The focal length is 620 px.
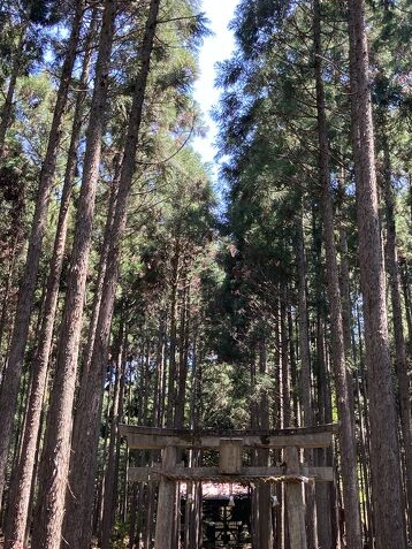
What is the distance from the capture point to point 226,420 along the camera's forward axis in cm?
3472

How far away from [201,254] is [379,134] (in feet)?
30.1

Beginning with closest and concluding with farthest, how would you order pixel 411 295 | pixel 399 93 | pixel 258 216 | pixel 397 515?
pixel 397 515, pixel 399 93, pixel 258 216, pixel 411 295

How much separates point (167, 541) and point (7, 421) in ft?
16.9

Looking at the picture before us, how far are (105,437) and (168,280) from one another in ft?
31.5

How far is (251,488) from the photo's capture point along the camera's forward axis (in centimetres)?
3668

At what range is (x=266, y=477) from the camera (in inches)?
554

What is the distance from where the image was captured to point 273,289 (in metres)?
20.6

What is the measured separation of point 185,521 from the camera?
25801 millimetres

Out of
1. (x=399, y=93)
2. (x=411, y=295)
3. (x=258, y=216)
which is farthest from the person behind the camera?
(x=411, y=295)

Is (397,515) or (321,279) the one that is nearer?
(397,515)

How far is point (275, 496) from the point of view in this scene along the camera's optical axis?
75.2 ft

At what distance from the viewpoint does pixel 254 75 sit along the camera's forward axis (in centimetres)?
1479

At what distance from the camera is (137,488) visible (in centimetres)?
2970

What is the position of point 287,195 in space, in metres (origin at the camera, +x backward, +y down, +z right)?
(-16.62, -2.14, 2.19)

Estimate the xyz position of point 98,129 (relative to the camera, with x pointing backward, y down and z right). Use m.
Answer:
(-8.49, -1.99, -1.47)

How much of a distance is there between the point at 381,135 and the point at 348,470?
26.0 feet

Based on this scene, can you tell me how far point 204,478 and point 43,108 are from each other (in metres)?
9.60

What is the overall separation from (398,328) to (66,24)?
10769mm

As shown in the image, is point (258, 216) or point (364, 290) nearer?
point (364, 290)

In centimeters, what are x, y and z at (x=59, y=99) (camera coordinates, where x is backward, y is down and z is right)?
(-1149, -324, -271)

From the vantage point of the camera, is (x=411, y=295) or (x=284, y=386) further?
(x=411, y=295)

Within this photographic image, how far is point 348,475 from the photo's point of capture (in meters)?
11.7
